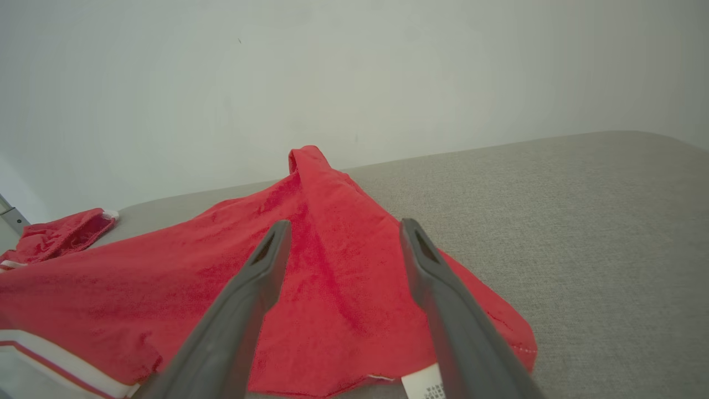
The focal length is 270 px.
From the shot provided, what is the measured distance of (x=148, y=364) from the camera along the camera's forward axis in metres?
0.205

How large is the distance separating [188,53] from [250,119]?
0.589 ft

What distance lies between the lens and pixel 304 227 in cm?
29.2

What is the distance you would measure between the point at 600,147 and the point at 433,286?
0.421m

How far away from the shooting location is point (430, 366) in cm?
15.8

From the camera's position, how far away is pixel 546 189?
28.4 cm

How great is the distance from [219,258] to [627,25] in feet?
2.417

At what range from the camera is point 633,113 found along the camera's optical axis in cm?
51.5

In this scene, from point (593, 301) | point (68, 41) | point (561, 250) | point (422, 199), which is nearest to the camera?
point (593, 301)

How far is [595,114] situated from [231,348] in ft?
2.380

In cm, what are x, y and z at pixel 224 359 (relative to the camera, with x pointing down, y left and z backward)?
(3.1, 3.0, -6.0)

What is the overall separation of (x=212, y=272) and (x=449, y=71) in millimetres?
540

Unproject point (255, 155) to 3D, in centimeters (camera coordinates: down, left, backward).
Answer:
(-16.4, 25.8, -68.0)

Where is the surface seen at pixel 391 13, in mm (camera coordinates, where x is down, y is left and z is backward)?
(-381, -62, -490)

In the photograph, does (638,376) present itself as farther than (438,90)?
No

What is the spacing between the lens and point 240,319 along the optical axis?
69 mm

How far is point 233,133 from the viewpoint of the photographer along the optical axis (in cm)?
65.5

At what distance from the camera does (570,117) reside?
53.7cm

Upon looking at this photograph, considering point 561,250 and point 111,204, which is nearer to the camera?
point 561,250

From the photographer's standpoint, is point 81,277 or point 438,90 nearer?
point 81,277

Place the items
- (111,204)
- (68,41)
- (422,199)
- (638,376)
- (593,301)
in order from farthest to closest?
(111,204) → (68,41) → (422,199) → (593,301) → (638,376)

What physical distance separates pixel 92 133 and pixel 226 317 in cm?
97.2

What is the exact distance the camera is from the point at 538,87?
1.701ft
